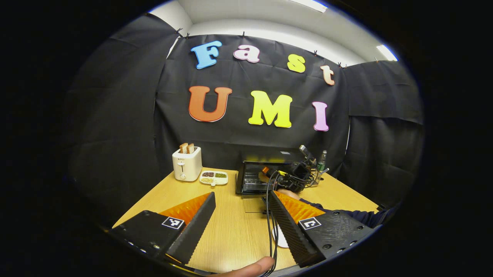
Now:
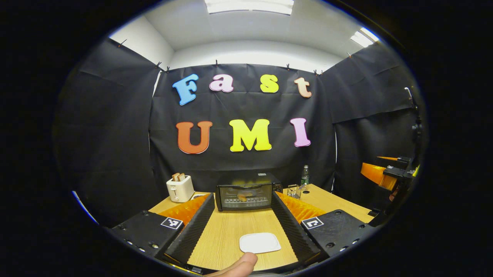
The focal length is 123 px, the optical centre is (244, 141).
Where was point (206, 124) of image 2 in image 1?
[225, 90]
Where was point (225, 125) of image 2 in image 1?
[246, 94]
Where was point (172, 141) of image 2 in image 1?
[182, 105]
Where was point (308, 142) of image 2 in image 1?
[326, 128]
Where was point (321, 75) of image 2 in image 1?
[345, 68]
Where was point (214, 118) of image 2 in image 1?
[234, 85]
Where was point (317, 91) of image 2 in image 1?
[340, 82]
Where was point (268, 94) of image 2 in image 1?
[294, 72]
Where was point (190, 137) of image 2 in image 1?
[205, 103]
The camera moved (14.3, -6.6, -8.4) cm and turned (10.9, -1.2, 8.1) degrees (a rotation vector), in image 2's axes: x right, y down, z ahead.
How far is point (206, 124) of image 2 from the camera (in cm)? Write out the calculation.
Match in image 1: (225, 90)
Lens distortion: too large to triangulate
Depth by eye ≈ 93.8 cm
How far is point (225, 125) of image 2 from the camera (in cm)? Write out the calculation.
Match in image 1: (246, 94)
Lens distortion: too large to triangulate
Depth by eye ≈ 95.4 cm
